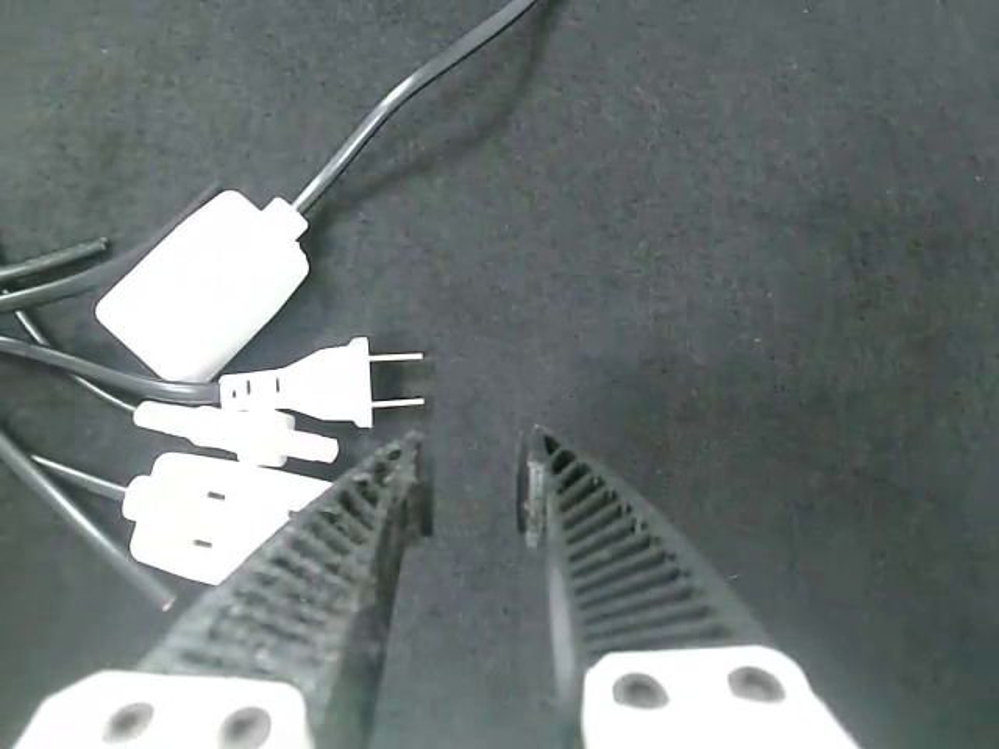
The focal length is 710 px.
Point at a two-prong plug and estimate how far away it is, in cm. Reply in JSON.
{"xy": [320, 383], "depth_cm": 18.3}
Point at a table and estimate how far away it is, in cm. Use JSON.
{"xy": [750, 234], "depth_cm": 20.9}
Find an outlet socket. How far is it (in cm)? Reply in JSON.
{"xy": [205, 287], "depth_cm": 18.2}
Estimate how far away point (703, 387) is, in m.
0.20
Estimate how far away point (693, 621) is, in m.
0.09
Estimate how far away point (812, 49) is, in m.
0.22
